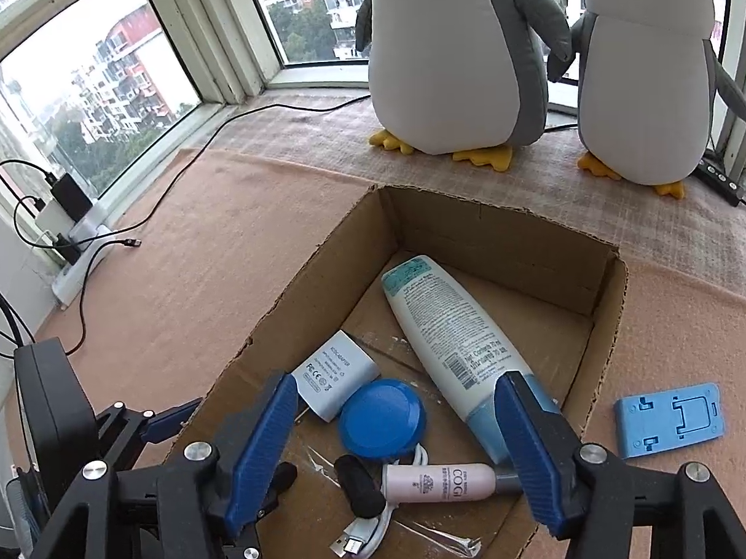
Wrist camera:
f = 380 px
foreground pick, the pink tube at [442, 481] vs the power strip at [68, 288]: the pink tube
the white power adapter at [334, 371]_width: 4.6cm
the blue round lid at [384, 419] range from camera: 19.5cm
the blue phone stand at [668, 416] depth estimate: 16.7cm
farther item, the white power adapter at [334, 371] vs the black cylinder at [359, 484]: the white power adapter
